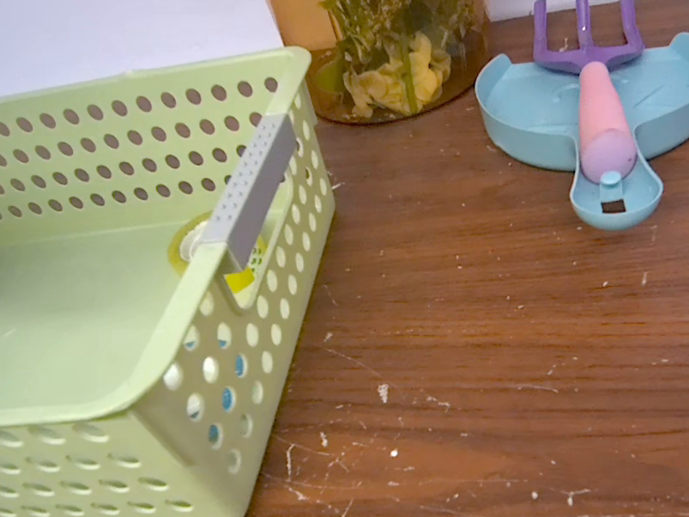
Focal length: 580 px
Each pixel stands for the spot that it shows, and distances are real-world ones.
Question: What's the spatial distance between point (671, 415) and point (489, 309)?
Answer: 3.6 inches

Question: Point (671, 415) — depth?
Answer: 7.9 inches

Question: Is point (508, 129) or point (141, 240) the nearer one?
Answer: point (508, 129)

